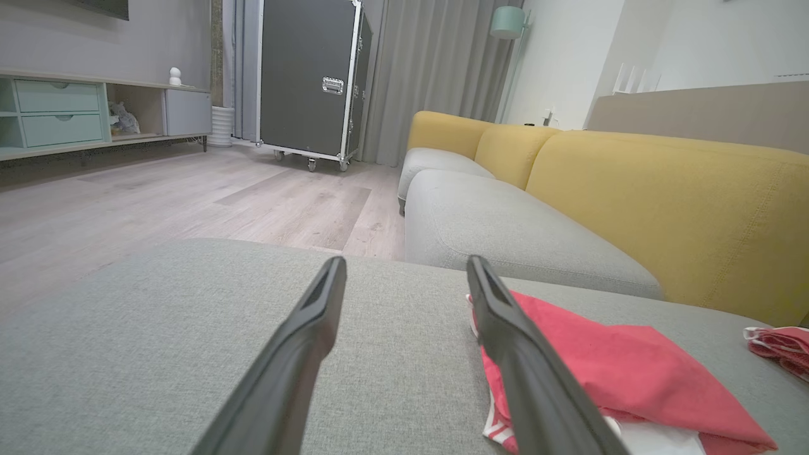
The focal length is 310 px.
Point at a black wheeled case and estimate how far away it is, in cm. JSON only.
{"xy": [306, 76], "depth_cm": 233.3}
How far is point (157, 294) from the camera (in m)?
0.296
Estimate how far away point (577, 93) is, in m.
1.884
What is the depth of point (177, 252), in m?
0.392
